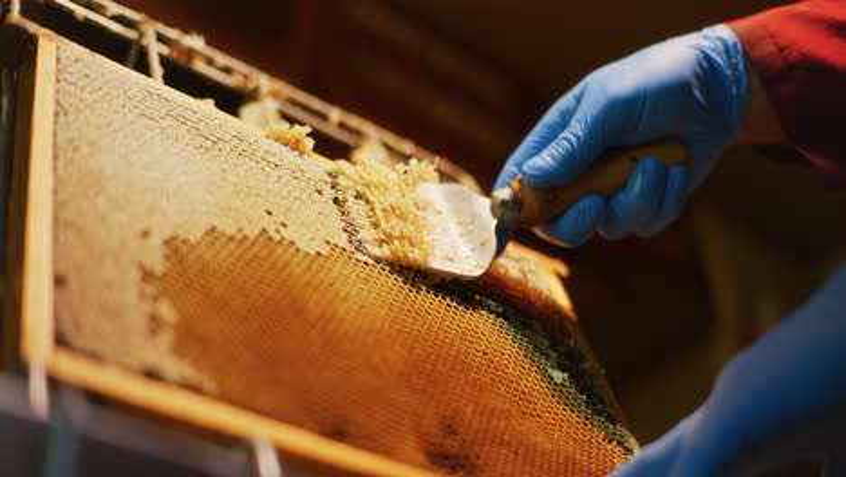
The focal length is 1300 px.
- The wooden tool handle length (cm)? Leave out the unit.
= 11.6
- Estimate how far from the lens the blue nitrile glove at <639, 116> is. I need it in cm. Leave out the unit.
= 76.3
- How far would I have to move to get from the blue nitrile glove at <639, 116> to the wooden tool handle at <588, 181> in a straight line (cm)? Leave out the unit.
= 5.0
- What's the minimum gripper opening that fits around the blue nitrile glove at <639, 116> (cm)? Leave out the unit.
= 9.2
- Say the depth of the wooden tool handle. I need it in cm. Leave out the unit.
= 75.5
